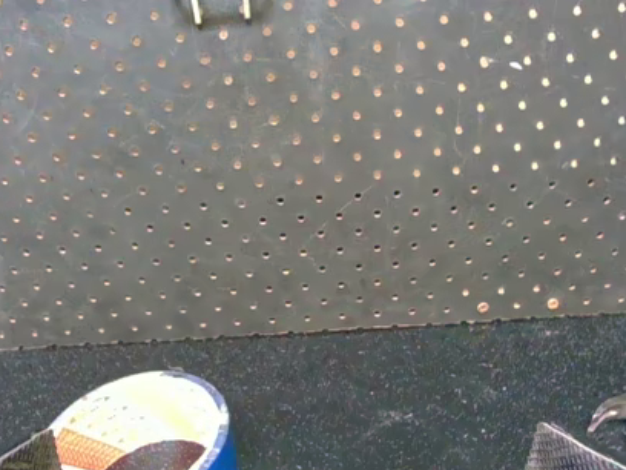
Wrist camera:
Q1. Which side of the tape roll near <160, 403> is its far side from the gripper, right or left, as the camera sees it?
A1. Left

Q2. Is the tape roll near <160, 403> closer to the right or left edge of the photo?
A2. Left

